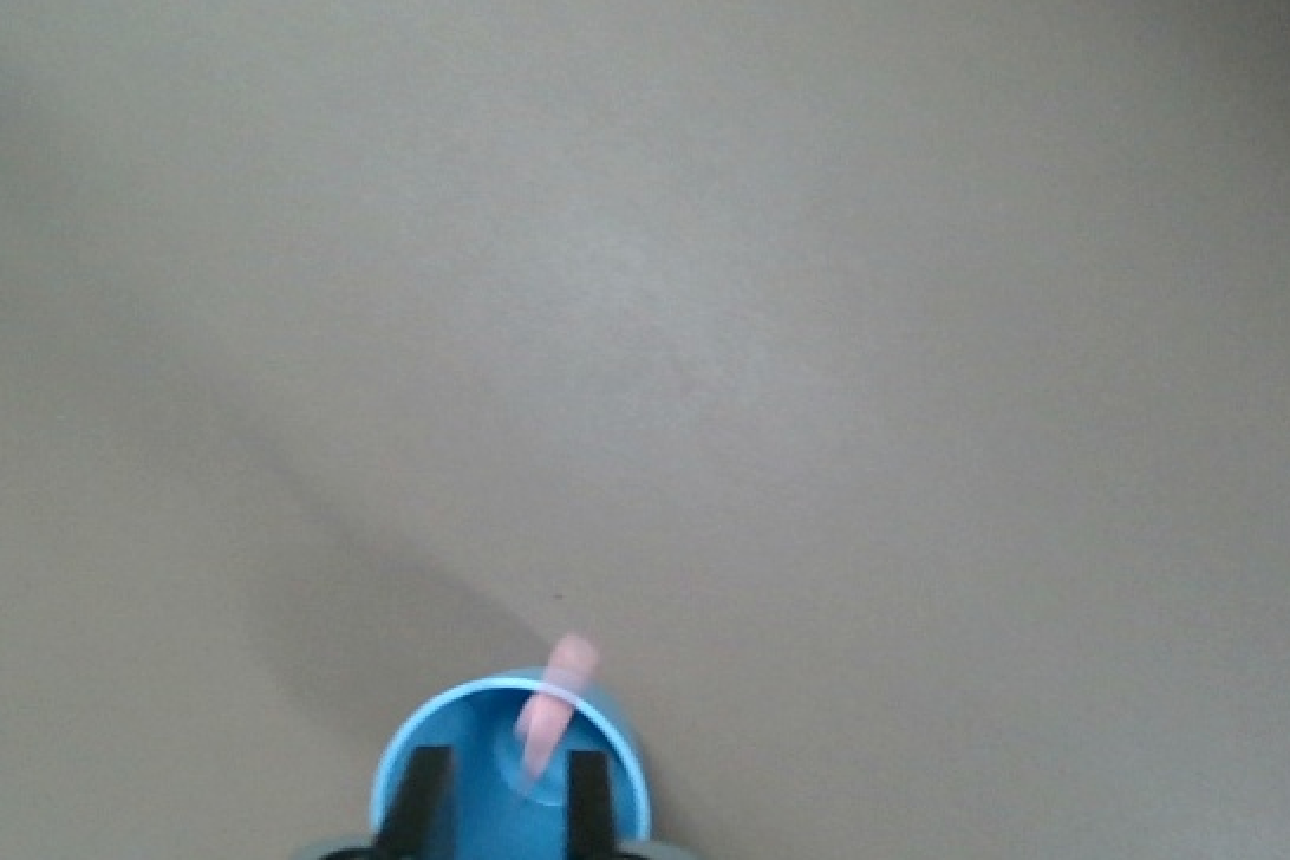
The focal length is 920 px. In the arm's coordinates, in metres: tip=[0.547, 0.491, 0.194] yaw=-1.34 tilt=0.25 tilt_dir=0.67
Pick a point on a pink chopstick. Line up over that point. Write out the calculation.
Pink chopstick: pixel (556, 707)
Where the gripper would land: (577, 709)
Offset right in the picture ≈ -0.007 m
Offset up in the picture ≈ 0.000 m
Picture right, in the arm's axes = (cos(yaw), sin(yaw)) = (cos(-1.34), sin(-1.34)) = (0.229, -0.973)
Picture up, in the arm's axes = (-sin(yaw), cos(yaw)) = (0.973, 0.229)
Move = offset right · picture right + offset up · picture up = -0.007 · (0.229, -0.973) + 0.000 · (0.973, 0.229) = (-0.002, 0.007) m
New position = tip + move = (0.547, 0.491) + (-0.002, 0.007) = (0.545, 0.498) m
Length of the move = √((-0.002)² + 0.007²) = 0.007 m
Lined up to begin with (within 0.02 m)? 0.007 < 0.02, so yes
